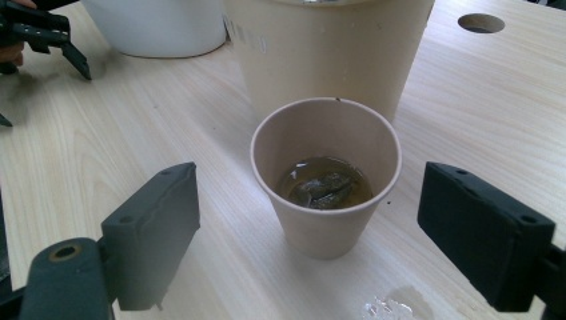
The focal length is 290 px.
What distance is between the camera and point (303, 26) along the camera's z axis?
153mm

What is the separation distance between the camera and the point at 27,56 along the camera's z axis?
0.41 metres

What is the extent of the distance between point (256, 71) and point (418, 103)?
6.27 inches

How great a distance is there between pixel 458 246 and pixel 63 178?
0.986ft

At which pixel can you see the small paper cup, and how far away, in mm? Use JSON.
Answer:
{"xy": [327, 175], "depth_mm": 181}

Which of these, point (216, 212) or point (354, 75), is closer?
point (354, 75)

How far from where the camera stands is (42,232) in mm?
222

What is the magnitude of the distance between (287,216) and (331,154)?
0.07 m

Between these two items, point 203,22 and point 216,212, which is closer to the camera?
point 216,212

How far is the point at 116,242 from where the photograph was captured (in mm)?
63

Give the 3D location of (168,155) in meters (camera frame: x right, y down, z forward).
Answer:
(-0.102, -0.004, 0.261)

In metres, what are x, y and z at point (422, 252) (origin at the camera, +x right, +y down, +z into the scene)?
(0.090, 0.060, 0.185)

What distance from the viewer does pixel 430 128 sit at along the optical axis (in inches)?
9.85

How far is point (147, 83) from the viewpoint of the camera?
1.107 feet

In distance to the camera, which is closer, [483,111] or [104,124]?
[483,111]

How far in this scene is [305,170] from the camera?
18.6 centimetres

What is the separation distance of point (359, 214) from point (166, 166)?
0.613ft

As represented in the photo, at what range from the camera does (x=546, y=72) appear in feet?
0.92
